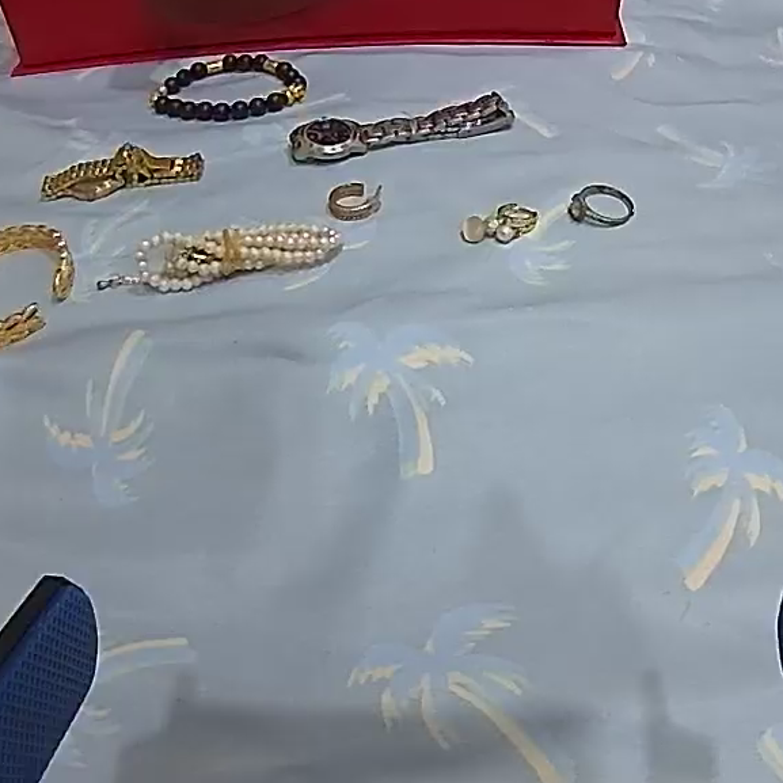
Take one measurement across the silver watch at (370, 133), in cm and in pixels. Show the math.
Physical size ~ 9.2 cm
Edges: (290, 146), (511, 111)
Size in the image = sqrt((511 - 290)**2 + (146 - 111)**2) = 224 px
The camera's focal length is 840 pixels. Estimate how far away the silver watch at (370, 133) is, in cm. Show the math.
Depth = focal length * physical size / size in the image = 840 * 9.2 / 224 = 34.5 cm
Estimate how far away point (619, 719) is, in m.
0.175
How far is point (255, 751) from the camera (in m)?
0.171
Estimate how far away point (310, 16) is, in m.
0.384
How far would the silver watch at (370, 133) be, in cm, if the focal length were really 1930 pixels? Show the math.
Depth = focal length * physical size / size in the image = 1930 * 9.2 / 224 = 79.3 cm
